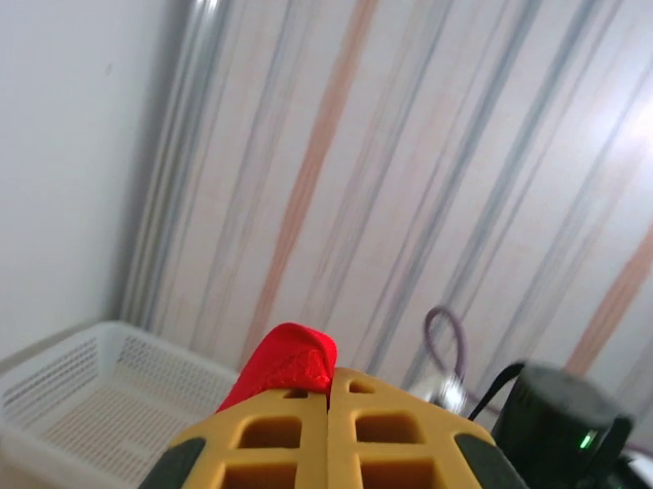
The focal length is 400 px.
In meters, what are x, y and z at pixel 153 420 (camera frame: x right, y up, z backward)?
(-0.293, -0.299, -0.674)

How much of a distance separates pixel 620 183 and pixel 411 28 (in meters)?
0.383

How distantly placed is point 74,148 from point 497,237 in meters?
0.671

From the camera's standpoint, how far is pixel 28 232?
58.4 cm

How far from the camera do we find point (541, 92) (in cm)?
58.1

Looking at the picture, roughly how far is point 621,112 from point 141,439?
2.864 ft

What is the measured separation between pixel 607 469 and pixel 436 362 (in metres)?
0.426

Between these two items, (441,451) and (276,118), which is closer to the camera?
(441,451)

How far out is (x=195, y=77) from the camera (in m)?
0.679

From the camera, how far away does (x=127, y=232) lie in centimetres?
78.3

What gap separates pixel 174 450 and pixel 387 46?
2.169 feet

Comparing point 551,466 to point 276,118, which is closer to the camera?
point 551,466

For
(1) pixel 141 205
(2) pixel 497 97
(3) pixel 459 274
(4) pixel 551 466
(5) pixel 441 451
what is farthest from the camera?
(1) pixel 141 205

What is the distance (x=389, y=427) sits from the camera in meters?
0.073

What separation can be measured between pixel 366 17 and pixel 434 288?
44.5 cm

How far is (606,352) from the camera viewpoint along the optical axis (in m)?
0.632

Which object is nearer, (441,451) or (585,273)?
(441,451)

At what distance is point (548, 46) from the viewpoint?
1.863ft

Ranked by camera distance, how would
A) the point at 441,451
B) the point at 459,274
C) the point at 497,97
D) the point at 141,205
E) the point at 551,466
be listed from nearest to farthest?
the point at 441,451 → the point at 551,466 → the point at 497,97 → the point at 459,274 → the point at 141,205

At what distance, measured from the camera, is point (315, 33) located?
0.635 metres

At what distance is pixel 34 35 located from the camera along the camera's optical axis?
1.579 ft

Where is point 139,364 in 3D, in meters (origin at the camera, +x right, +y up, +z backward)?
(-0.340, -0.217, -0.720)

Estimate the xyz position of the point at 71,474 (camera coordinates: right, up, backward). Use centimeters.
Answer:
(-31.9, -28.8, -49.5)
